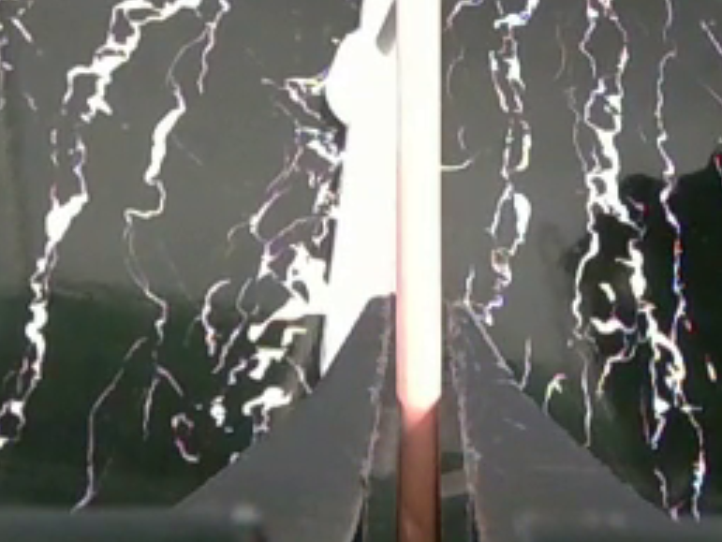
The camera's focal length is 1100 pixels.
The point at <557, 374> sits 564 millimeters from the camera.
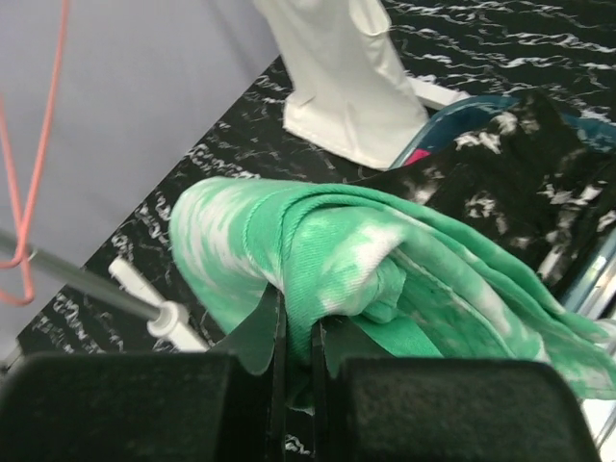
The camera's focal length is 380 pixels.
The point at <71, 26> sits 556 millimeters from the camera.
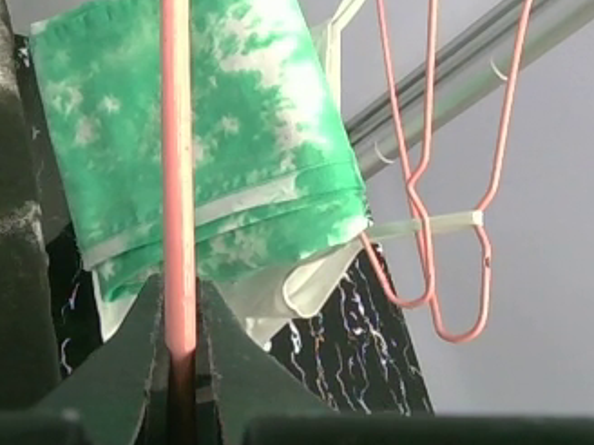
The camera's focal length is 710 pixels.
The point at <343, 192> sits 445 millimeters from the camera.
